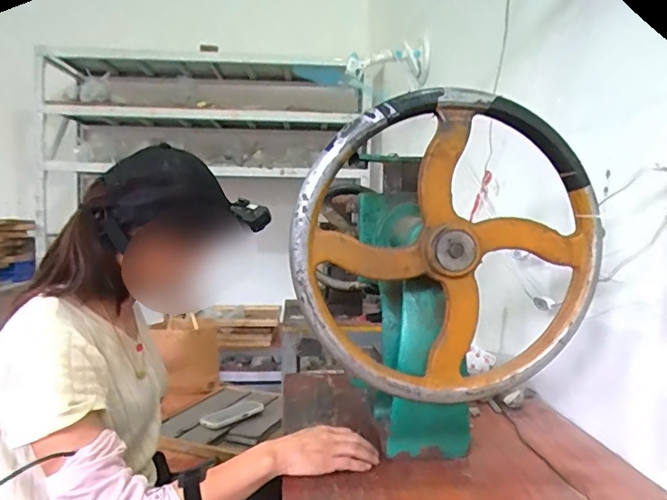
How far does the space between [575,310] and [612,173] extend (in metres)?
0.28

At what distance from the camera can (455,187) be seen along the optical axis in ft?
4.22

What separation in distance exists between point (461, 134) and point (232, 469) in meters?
0.53

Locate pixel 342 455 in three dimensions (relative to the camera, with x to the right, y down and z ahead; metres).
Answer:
(0.013, 0.281, 0.690)

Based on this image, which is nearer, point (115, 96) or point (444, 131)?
point (444, 131)

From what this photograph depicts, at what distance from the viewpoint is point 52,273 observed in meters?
0.72

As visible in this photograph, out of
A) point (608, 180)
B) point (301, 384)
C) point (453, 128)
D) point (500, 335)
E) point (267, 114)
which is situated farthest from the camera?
point (267, 114)

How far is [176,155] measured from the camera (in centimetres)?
74.8

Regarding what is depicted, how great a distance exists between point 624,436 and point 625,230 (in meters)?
0.31

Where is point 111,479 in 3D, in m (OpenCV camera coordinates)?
(-0.273, 0.283, 0.621)

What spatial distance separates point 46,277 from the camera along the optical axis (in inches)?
28.44

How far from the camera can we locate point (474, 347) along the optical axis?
1.12 meters

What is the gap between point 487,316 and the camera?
4.012 ft

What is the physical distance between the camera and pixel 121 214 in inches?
28.31

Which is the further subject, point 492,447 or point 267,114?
point 267,114

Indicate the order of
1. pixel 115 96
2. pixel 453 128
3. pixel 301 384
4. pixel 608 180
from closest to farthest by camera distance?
pixel 453 128
pixel 608 180
pixel 301 384
pixel 115 96

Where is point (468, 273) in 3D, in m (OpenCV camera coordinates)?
(0.168, 0.030, 0.626)

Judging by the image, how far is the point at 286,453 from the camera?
0.68 meters

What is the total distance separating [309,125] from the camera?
2.74 meters

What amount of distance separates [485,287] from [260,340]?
3.938 feet

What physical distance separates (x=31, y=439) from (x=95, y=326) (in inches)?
6.56

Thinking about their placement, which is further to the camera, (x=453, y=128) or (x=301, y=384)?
(x=301, y=384)

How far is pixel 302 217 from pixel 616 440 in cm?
60.4
